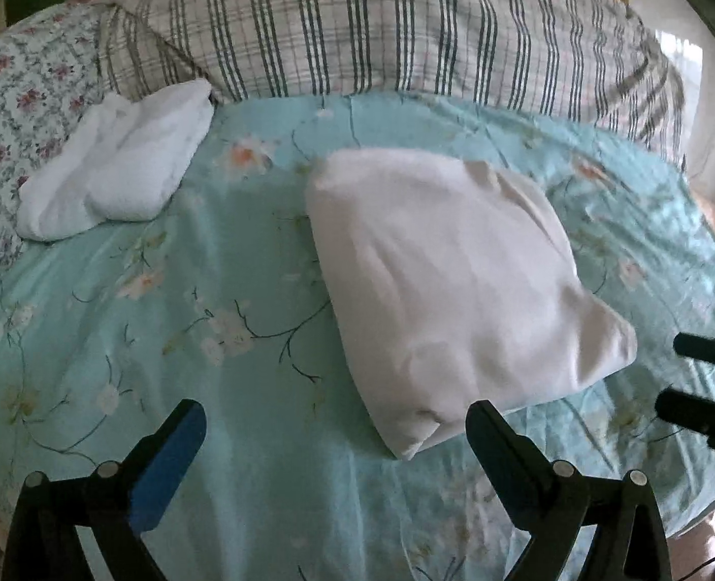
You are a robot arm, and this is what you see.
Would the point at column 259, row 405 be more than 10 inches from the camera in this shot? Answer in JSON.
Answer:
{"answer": false}
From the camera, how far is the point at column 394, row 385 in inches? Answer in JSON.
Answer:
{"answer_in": 6.6}
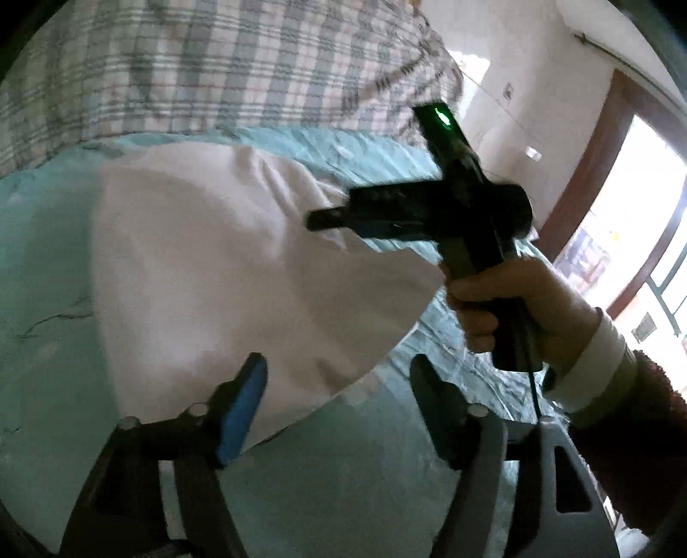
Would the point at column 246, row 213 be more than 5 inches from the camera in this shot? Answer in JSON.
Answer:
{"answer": true}
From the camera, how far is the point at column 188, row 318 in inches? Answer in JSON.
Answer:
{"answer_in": 6.3}
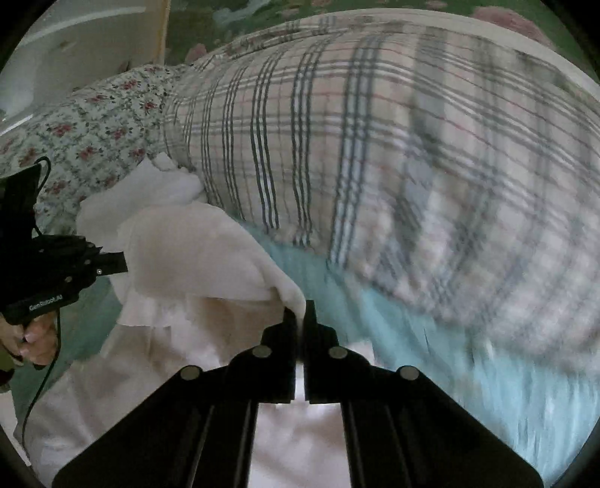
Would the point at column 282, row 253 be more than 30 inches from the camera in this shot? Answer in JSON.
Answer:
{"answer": false}
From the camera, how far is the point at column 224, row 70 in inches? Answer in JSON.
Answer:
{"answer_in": 14.0}
